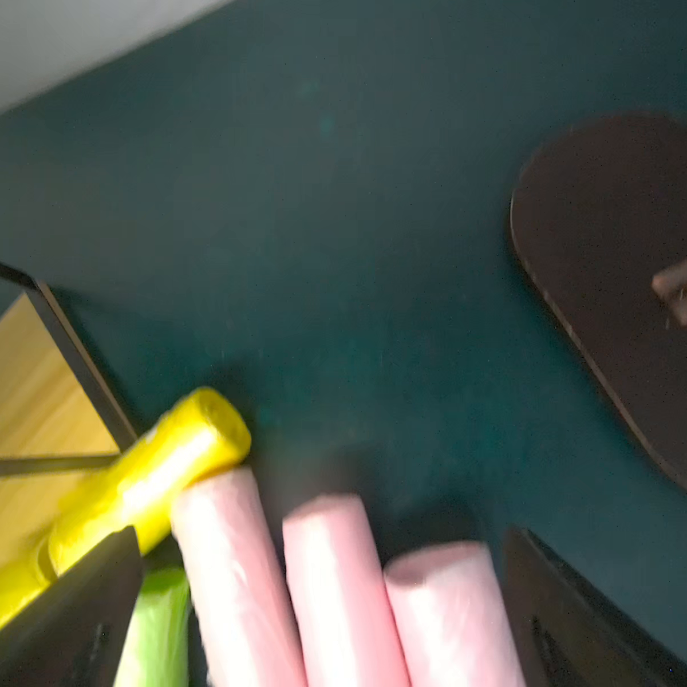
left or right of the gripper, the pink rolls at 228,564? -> left
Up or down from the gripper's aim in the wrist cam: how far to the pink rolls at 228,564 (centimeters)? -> down: 12.6cm
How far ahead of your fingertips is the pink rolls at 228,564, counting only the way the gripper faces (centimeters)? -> 8.4cm
